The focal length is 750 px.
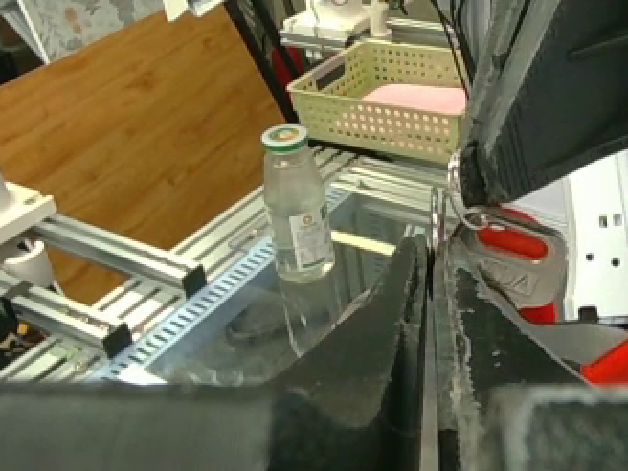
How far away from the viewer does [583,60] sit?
15.5 centimetres

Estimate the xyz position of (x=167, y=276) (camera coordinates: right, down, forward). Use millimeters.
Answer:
(-153, 42, 843)

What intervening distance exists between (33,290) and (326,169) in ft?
1.275

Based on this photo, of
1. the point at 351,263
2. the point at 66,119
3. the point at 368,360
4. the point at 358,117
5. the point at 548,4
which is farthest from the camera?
the point at 66,119

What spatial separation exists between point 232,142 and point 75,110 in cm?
55.0

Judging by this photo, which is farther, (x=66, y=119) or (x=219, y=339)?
(x=66, y=119)

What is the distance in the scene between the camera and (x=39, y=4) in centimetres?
211.8

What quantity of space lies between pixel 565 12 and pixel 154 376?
0.659 m

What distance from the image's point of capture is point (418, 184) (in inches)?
38.77

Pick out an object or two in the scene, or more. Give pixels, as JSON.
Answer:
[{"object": "silvery keyring", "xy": [462, 203]}, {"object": "red tag", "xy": [519, 240]}]

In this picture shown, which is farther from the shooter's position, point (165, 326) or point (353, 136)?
point (353, 136)

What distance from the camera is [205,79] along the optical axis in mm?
2330

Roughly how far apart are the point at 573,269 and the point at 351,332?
17.73 inches

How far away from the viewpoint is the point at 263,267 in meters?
0.871

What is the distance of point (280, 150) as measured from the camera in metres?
0.750

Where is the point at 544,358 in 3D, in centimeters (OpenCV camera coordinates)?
(2.7, 1.4, 8.5)

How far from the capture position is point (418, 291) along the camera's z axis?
0.113m

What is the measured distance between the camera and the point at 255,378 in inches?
28.94
